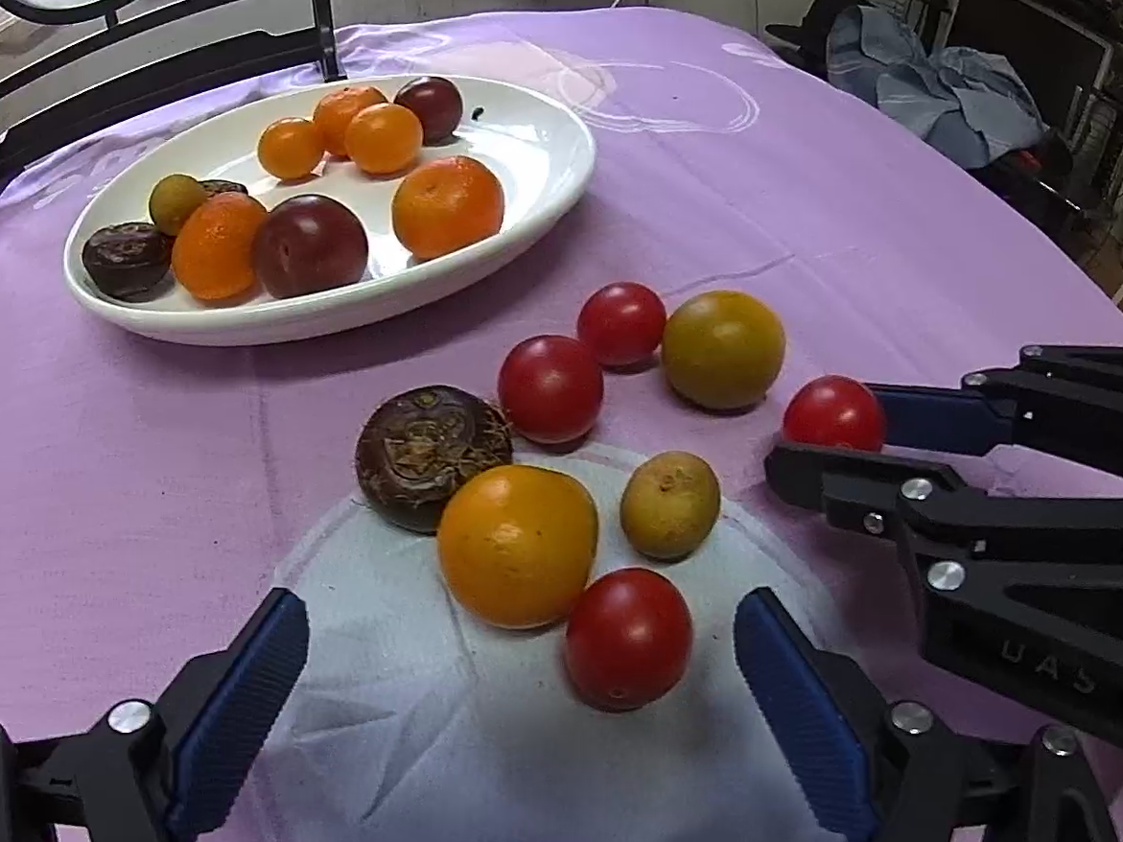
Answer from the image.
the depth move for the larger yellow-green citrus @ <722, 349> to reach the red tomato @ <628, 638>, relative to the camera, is closer
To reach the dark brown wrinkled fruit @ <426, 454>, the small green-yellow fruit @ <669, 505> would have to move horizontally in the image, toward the left.
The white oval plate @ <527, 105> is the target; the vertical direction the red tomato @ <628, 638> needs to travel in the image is up.
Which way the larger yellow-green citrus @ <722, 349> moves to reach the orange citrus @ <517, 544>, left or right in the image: left.
